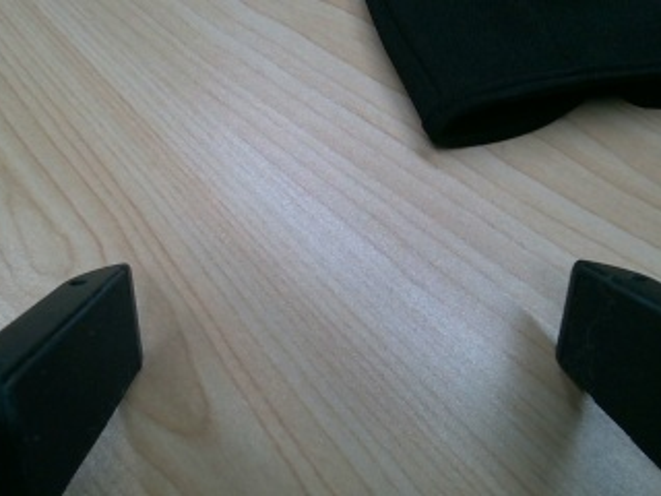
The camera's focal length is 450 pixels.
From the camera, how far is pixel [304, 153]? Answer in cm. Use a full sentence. The distance between the lens and pixel [304, 153] is 12.2 cm.
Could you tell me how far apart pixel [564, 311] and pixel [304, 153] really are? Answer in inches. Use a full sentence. Between pixel [564, 311] and pixel [304, 153], the distance is 2.9 in.
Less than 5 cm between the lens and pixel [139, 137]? No
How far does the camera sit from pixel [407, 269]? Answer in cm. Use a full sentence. The z-distance from the camera to pixel [407, 269] is 10.8 cm.
